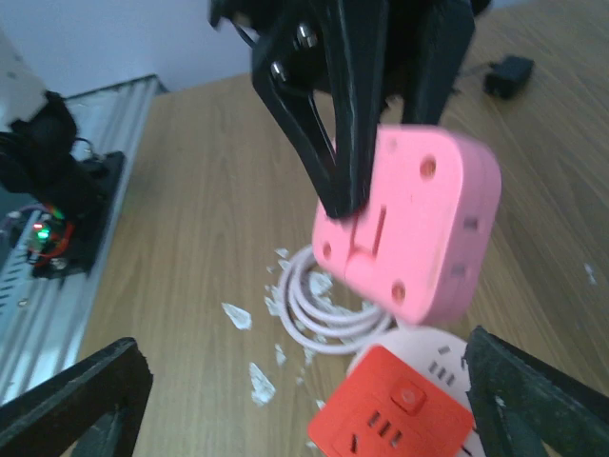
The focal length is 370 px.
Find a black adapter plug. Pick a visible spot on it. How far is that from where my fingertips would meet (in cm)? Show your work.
Where the fingertips would meet: pixel (307, 358), depth ≈ 9.6 cm
Black adapter plug: pixel (508, 76), depth ≈ 42.1 cm
Ahead = object depth - fingertip depth = 42.1 - 9.6 = 32.5 cm
Right of the fingertips ≈ 23.1 cm
Down from the fingertips ≈ -20.8 cm
Straight-line distance = √(ahead² + right² + down²) = √(32.5² + 23.1² + (-20.8)²) = 45.0 cm
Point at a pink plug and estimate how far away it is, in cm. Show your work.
Location: (409, 252)
Opposite edges: (379, 305), (430, 127)
Size in the image = √((430 - 379)² + (305 - 127)²) = 185 px
True size ≈ 5.6 cm
Distance from the camera = focal length · true size / size in the image = 370 · 5.6 / 185 = 11.2 cm
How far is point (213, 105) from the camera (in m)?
0.56
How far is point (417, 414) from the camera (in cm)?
17.5
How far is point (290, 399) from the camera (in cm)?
27.6
